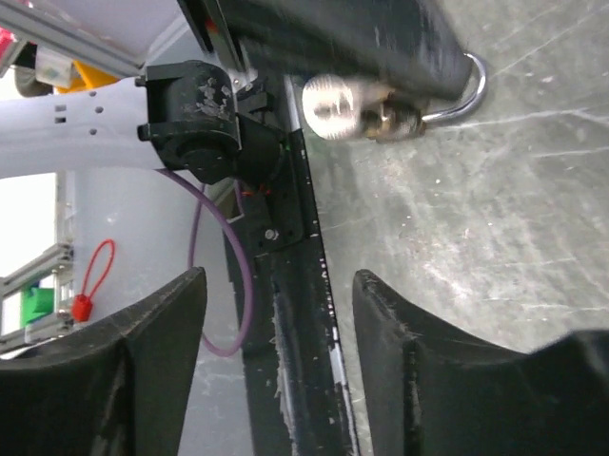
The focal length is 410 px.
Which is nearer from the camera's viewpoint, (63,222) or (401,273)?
(401,273)

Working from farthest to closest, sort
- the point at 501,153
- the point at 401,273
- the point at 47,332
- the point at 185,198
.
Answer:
the point at 47,332 > the point at 185,198 > the point at 401,273 > the point at 501,153

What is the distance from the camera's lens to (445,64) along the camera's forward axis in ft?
0.454

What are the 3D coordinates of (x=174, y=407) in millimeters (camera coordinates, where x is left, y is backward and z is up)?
(34, -107, -47)

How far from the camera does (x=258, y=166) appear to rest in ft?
1.320

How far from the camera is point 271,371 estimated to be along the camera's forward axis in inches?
15.87

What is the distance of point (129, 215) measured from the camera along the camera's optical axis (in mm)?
611

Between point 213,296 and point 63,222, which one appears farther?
point 63,222

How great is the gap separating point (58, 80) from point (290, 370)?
1.941 ft

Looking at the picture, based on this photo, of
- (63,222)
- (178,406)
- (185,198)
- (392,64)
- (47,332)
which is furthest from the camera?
(63,222)

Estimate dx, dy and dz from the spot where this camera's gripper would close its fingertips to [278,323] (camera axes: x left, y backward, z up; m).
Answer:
(0.017, -0.257, -0.076)

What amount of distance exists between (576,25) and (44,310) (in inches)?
34.08

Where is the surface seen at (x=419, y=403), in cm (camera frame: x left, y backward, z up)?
(-1.9, -7.0, -3.0)

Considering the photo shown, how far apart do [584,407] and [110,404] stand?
7.0 cm

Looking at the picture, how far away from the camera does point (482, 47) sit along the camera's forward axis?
326 mm

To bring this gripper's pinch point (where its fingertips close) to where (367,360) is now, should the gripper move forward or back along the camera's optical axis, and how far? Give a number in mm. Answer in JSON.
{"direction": "back", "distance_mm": 32}

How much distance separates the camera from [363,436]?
340 mm

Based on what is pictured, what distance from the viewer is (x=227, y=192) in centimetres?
47.9

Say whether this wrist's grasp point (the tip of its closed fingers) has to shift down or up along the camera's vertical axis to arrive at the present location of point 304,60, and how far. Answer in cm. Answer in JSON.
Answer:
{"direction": "up", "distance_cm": 7.7}

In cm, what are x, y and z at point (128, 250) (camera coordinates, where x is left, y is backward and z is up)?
(25.7, -59.7, -3.3)

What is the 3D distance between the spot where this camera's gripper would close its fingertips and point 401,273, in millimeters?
213

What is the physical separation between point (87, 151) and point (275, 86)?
0.710 ft

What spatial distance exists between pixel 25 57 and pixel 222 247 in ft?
3.638

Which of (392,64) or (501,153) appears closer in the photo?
(392,64)

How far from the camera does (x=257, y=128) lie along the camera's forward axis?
0.400 meters

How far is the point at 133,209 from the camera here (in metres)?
0.606

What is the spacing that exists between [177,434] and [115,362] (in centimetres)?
4.9
